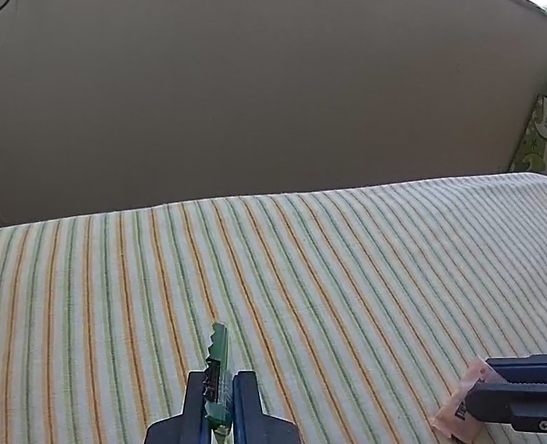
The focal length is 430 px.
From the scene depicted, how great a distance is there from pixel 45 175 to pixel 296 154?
0.368 m

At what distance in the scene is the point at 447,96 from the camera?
713mm

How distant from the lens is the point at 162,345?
17.5 cm

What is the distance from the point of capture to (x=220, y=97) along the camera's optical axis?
561 millimetres

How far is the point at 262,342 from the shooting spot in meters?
0.185

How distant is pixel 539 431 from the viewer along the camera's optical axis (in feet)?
0.422

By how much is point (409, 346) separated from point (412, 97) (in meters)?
0.586

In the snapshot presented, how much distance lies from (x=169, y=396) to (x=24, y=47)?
0.458 m

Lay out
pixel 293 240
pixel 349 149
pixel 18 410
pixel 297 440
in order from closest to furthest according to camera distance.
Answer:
pixel 297 440 < pixel 18 410 < pixel 293 240 < pixel 349 149

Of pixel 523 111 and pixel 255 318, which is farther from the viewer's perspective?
pixel 523 111

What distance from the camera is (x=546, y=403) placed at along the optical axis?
13.2cm

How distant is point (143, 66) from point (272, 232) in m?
0.357

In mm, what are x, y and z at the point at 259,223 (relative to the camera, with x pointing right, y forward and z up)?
(-8, 252, -1)

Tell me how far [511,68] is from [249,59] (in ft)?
1.796

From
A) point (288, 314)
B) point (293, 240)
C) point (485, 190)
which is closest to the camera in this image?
point (288, 314)

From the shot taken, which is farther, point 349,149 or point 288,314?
point 349,149

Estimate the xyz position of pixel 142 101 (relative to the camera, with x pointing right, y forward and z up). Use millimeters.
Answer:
(-163, 521, 157)

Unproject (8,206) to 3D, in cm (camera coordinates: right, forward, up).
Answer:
(-36.2, 51.4, 3.1)

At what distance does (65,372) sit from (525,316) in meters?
0.248

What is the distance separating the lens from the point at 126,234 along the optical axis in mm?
228

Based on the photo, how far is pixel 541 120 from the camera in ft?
2.639

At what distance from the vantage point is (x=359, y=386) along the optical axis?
0.174m

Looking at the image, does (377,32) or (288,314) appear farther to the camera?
(377,32)
